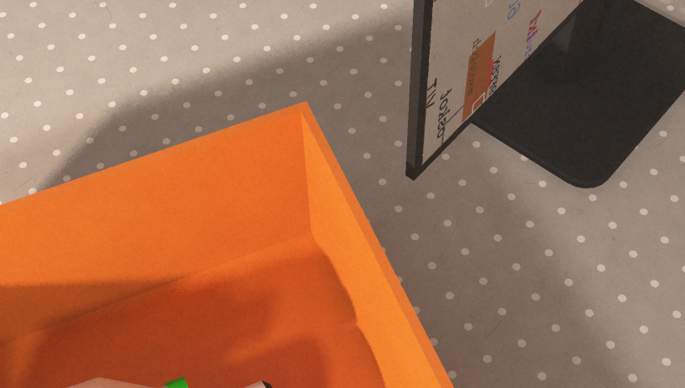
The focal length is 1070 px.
> I'm trying to figure out if pixel 112,13 or pixel 553,265 is closer to the camera. Which? Answer in JSON.
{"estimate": "pixel 553,265"}
> Give the depth of pixel 553,125 relative to the camera. Give it in centimeters. Answer in JSON.
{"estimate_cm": 97}
> Determine whether pixel 267,101 is positioned farther from the camera than pixel 262,133. Answer in JSON.
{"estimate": true}
> Find the distance between pixel 107,302 and the camera. Give it in centimeters. Answer in JSON.
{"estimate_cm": 88}
> Depth reading at pixel 17,340? Give it in centimeters. Answer in JSON.
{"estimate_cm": 87}
